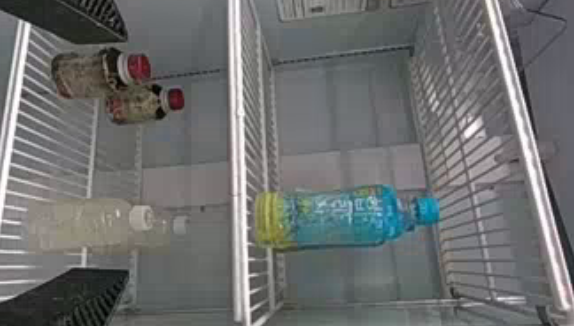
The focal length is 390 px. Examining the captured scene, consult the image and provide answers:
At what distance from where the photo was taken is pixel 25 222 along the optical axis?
18.21 inches

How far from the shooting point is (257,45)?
2.008ft

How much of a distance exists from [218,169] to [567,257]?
24.43 inches

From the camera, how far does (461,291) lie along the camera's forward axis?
0.63 metres

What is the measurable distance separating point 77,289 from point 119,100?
54.7 centimetres

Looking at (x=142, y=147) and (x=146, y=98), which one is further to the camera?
(x=142, y=147)

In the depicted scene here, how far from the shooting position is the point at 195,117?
79.4cm

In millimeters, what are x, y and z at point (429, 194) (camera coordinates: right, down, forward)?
(252, 55, 696)

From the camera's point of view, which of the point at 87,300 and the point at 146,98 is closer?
the point at 87,300

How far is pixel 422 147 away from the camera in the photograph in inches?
28.06

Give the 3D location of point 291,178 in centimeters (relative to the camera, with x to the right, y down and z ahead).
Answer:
(0.7, 2.8, 73.4)

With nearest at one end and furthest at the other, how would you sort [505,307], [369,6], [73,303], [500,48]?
[73,303] → [500,48] → [505,307] → [369,6]

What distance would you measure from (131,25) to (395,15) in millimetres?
443

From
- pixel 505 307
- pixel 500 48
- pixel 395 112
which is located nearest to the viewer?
pixel 500 48

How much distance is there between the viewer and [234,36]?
0.44 metres

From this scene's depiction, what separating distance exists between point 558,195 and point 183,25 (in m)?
0.69

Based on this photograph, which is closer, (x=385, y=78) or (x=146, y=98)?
(x=146, y=98)

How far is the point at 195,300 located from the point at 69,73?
0.45m

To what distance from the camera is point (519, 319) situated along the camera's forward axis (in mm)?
422

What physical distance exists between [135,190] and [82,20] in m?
0.66

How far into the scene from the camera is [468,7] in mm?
474

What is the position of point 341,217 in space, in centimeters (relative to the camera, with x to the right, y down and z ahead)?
(5.8, 5.9, 42.7)

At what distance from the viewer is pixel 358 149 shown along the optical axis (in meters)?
0.73
